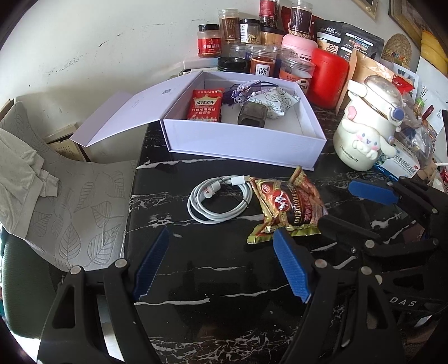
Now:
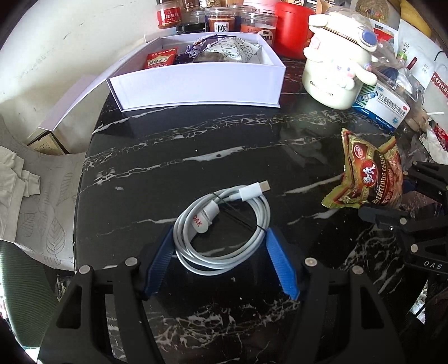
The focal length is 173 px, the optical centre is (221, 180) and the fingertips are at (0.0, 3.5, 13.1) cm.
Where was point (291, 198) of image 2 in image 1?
[316, 254]
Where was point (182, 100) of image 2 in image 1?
[231, 154]
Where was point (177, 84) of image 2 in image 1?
[231, 142]
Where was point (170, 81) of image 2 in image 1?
[225, 137]
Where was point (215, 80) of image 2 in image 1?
[266, 145]
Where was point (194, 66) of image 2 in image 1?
[248, 129]
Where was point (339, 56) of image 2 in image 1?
[369, 129]
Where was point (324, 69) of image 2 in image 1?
[355, 139]
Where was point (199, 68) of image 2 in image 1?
[253, 131]
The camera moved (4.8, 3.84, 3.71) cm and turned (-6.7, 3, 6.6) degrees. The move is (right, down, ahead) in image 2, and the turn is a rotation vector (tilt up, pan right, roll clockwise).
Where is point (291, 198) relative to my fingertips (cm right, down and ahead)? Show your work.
Match in image 1: (316, 254)
Lens distortion: too large to triangulate
Depth ≈ 14.3 cm
Right of the camera ≈ 6.1 cm
Down from the camera ≈ 1.6 cm
From the fingertips = (right, down, depth) − fingertips = (6.1, 1.6, 14.3) − (0.0, 3.5, 13.1) = (6.1, -1.9, 1.2) cm
Between the fingers? no
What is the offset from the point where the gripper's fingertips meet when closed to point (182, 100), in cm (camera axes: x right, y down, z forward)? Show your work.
Match in image 1: (231, 154)
Lens distortion: too large to triangulate
Depth ≈ 20.6 cm
Right of the camera ≈ -5.1 cm
Down from the camera ≈ -10.5 cm
From the fingertips = (right, down, depth) − fingertips = (-5.1, -10.5, 20.6) − (0.0, 3.5, 13.1) = (-5.1, -14.0, 7.5) cm
Between the fingers? no
